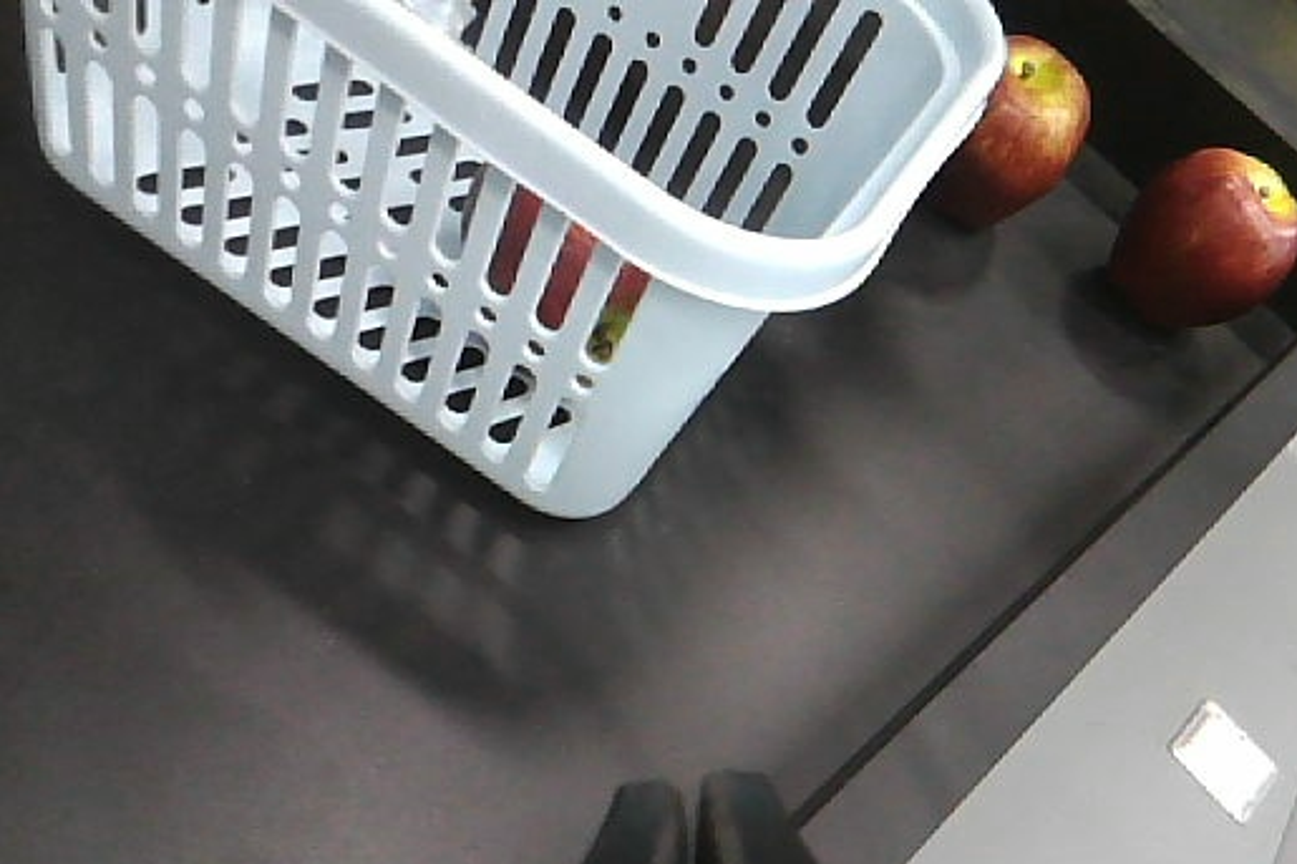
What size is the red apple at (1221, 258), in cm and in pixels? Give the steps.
Real size ≈ 7.4 cm
Edges: (1149, 186), (1263, 300)
Size in the image = √((1263 − 1149)² + (300 − 186)²) = 161 px
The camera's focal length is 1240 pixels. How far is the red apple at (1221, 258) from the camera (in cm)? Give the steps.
Distance = focal length × real size ÷ size in the image = 1240 × 7.4 ÷ 161 = 57.0 cm
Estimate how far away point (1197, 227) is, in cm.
56.6
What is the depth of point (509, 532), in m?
0.400
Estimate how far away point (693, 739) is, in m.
0.386
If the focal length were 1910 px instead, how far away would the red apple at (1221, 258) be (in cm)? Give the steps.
Distance = focal length × real size ÷ size in the image = 1910 × 7.4 ÷ 161 = 87.8 cm
